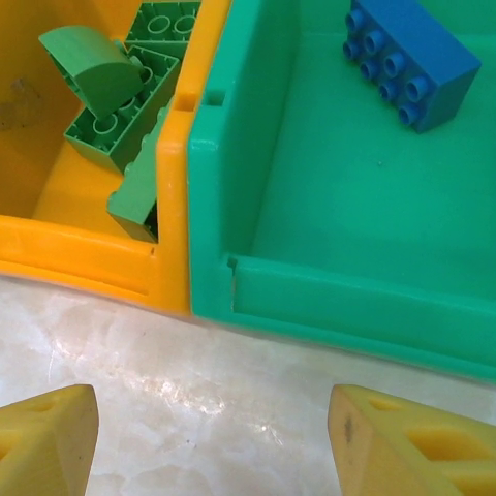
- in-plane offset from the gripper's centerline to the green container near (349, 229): 6.0cm to the right, 0.4cm up
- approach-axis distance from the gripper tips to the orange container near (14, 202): 12.7cm
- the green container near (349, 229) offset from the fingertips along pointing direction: 9.5cm
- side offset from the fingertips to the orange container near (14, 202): 9.9cm to the left
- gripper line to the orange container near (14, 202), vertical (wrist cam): 0.7cm up
